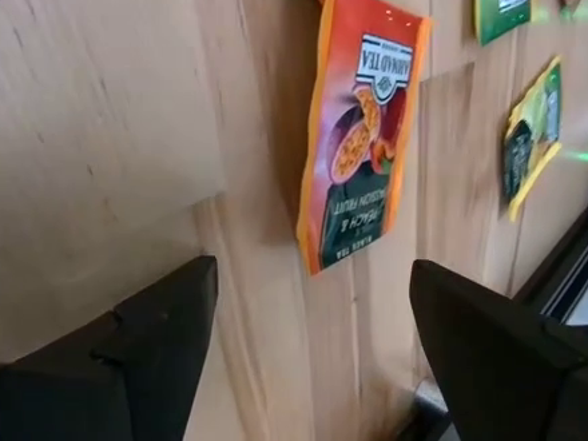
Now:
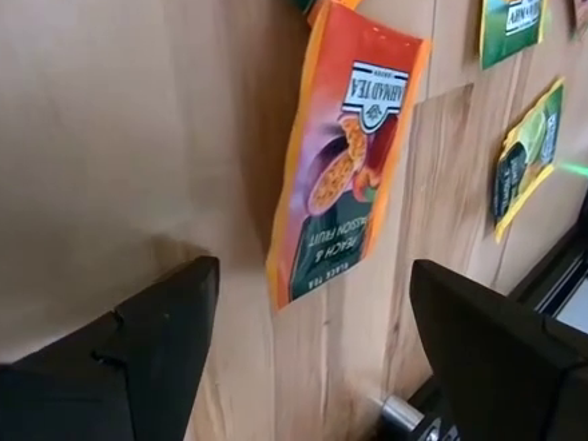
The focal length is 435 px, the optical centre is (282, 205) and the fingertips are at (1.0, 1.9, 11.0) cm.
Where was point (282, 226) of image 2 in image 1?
[309, 193]
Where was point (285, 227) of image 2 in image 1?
[312, 194]
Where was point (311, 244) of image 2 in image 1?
[336, 212]
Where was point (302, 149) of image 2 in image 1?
[322, 118]
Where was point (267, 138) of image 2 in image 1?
[289, 112]
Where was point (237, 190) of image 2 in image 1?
[264, 160]
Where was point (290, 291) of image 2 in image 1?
[320, 259]
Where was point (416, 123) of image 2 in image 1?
[423, 101]
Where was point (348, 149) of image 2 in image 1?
[363, 118]
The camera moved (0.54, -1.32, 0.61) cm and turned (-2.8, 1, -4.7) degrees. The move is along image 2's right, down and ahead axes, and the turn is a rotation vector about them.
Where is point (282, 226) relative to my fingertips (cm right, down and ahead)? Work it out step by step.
Same point in image 1: (309, 193)
Lens distortion: small
Corrected for the turn = (309, 193) rotated by (2.8, -1, 4.7) degrees = (303, 174)
Disparity in y = 174 - 226 = -52 px
Pixels from centre = 174 - 205 = -31 px
Depth = (focal length × move down - pixels from centre × move ahead) / disparity = (435 × (-1.32) - (-31) × 0.61) / (-52) = (-574.2 - (-18.91)) / (-52) = -555.29 / (-52) = 10.7 cm
Right of the camera = (x - centre x) × depth / focal length = (282 - 282) × 10.7 / 435 = 0.0 cm
Down from the camera = (y - centre y) × depth / focal length = (226 - 205) × 10.7 / 435 = 0.5 cm
Offset = (right, down, depth) - fingertips = (0.0, 0.5, 10.7) - (1.0, 1.9, 11.0) = (-1.0, -1.4, -0.3) cm
Between the fingers? maybe
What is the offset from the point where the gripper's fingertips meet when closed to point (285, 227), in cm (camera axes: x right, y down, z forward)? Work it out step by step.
Same point in image 1: (312, 194)
Lens distortion: small
Corrected for the turn = (312, 194) rotated by (2.8, -1, 4.7) degrees = (306, 175)
Disparity in y = 175 - 227 = -52 px
Pixels from centre = 175 - 205 = -30 px
Depth = (focal length × move down - pixels from centre × move ahead) / disparity = (435 × (-1.32) - (-30) × 0.61) / (-52) = (-574.2 - (-18.3)) / (-52) = -555.9 / (-52) = 10.7 cm
Right of the camera = (x - centre x) × depth / focal length = (285 - 282) × 10.7 / 435 = 0.1 cm
Down from the camera = (y - centre y) × depth / focal length = (227 - 205) × 10.7 / 435 = 0.5 cm
Offset = (right, down, depth) - fingertips = (0.1, 0.5, 10.7) - (1.0, 1.9, 11.0) = (-0.9, -1.4, -0.3) cm
Between the fingers? maybe
